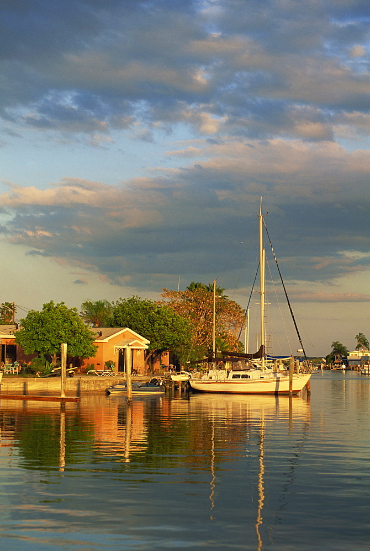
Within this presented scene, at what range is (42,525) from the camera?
48.5 feet

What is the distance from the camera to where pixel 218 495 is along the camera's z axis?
1831cm

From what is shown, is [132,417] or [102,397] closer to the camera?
[132,417]

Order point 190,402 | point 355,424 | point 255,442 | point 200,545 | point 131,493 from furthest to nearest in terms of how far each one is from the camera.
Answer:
point 190,402 → point 355,424 → point 255,442 → point 131,493 → point 200,545

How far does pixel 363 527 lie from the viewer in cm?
1534

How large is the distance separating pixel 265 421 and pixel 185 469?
62.0 ft

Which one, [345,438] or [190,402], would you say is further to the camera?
[190,402]

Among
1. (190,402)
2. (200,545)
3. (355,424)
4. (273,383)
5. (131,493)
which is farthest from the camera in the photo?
(273,383)

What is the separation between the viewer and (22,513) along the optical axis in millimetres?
15804

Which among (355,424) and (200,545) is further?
(355,424)

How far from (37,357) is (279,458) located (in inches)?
1904

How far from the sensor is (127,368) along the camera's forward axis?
52.7 metres

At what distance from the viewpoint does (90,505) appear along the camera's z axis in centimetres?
1672

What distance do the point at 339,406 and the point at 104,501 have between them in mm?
42809

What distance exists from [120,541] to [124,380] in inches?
2046

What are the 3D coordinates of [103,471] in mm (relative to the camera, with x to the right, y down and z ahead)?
(-2636, 6366, 21329)

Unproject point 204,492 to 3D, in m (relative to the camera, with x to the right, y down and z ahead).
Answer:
(0.55, 6.12, 18.52)

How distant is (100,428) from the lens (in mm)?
34281

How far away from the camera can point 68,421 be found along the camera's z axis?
1453 inches

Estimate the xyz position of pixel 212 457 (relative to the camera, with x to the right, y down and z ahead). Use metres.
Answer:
(1.04, 6.94, 25.08)

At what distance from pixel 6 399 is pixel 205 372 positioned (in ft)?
94.4

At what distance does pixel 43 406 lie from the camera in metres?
47.4

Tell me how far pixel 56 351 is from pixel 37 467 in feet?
156
